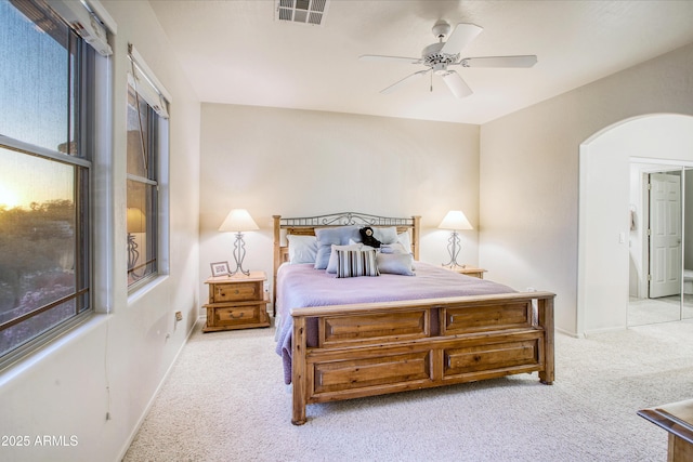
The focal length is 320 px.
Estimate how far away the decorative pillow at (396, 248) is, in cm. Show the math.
Endpoints: (380, 249), (409, 249)
Actual size ≈ 34.0 cm
Apparent size = 409 - 380 = 29 px
Depth = focal length * actual size / apparent size = 320 * 34.0 / 29 = 375.2 cm
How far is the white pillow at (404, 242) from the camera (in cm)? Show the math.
Endpoints: (404, 231), (409, 253)
Actual size ≈ 29.9 cm
Apparent size = sqrt((409 - 404)^2 + (253 - 231)^2) = 23 px
Depth = focal length * actual size / apparent size = 320 * 29.9 / 23 = 416.0 cm
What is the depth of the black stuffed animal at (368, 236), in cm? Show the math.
Endpoints: (363, 226), (377, 248)
Actual size ≈ 31.0 cm
Apparent size = sqrt((377 - 363)^2 + (248 - 226)^2) = 26 px
Depth = focal length * actual size / apparent size = 320 * 31.0 / 26 = 381.5 cm
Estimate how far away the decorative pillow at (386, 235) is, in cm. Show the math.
Endpoints: (374, 235), (397, 235)
Actual size ≈ 29.6 cm
Apparent size = 397 - 374 = 23 px
Depth = focal length * actual size / apparent size = 320 * 29.6 / 23 = 411.8 cm
